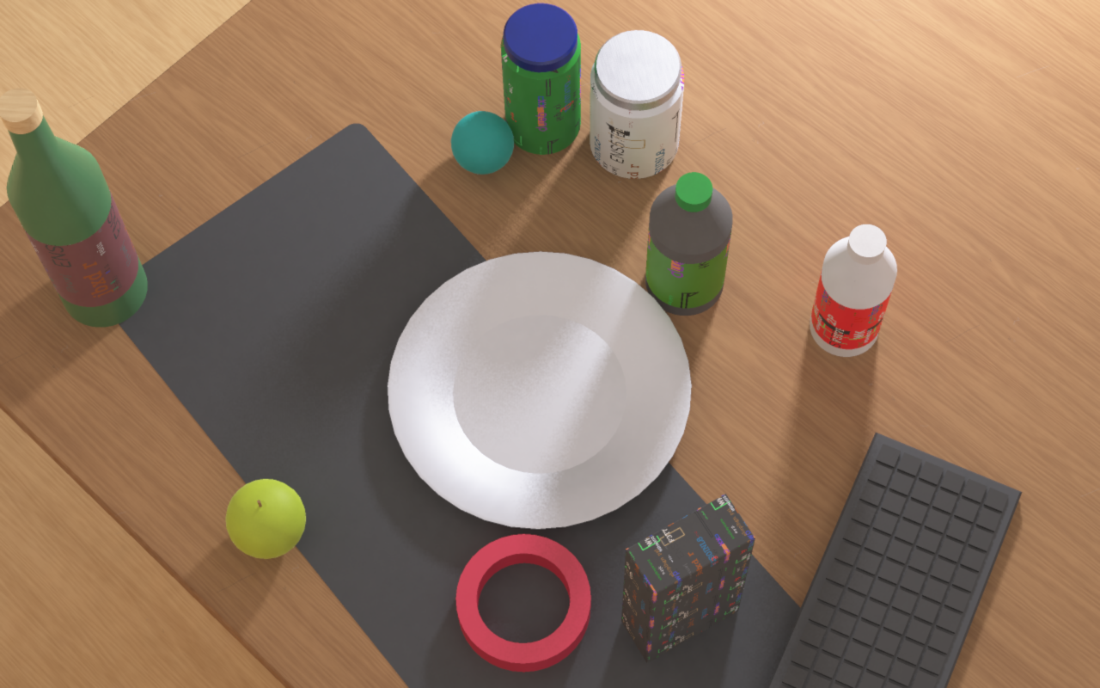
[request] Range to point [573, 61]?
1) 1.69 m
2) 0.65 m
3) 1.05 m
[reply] 1)
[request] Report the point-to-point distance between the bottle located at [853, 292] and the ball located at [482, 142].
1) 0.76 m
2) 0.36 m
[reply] 2)
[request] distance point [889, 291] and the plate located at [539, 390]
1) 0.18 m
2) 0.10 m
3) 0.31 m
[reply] 3)
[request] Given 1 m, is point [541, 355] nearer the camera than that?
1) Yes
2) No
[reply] 2)
